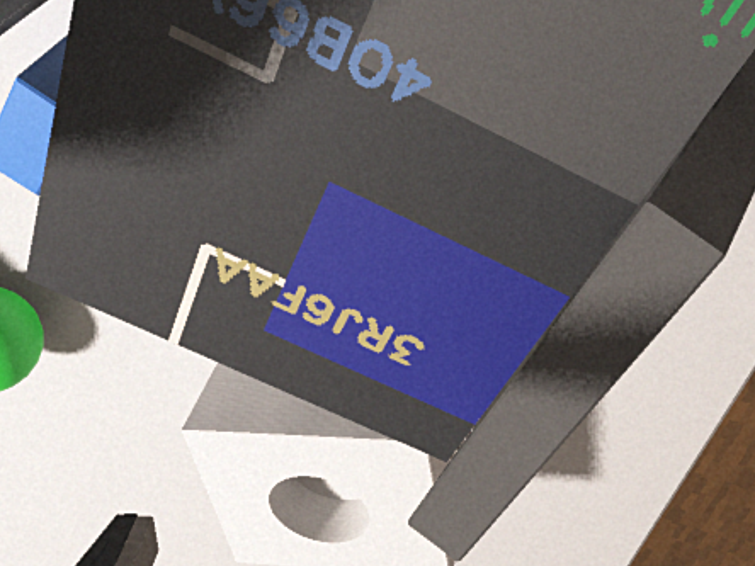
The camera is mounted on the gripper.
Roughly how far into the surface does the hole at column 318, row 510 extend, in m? 0.020
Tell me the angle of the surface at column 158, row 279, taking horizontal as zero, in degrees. 0
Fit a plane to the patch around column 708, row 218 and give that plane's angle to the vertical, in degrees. 0
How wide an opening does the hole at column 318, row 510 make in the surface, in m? 0.036
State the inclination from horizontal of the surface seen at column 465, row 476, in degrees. 17
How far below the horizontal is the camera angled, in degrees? 50
